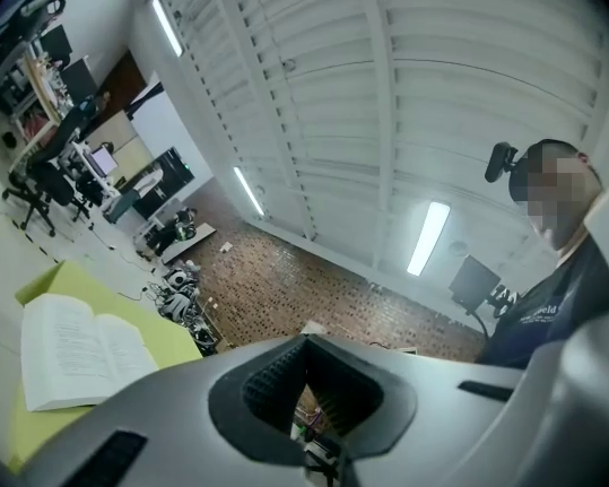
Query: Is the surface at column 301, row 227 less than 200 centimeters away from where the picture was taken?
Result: no
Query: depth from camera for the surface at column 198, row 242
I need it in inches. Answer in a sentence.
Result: Relative to the camera, the surface at column 198, row 242 sits at a depth of 185.6 inches.
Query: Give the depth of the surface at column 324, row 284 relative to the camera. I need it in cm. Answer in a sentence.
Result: Along the camera's viewing axis, the surface at column 324, row 284 is 299.5 centimeters out.
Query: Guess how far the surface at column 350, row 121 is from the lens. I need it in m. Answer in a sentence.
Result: From the viewpoint of this photo, the surface at column 350, row 121 is 1.570 meters away.
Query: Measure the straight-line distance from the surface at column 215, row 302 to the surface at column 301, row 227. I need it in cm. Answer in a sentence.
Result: Taking depth into account, the surface at column 215, row 302 and the surface at column 301, row 227 are 253.3 centimeters apart.
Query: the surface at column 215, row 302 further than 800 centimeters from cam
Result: no
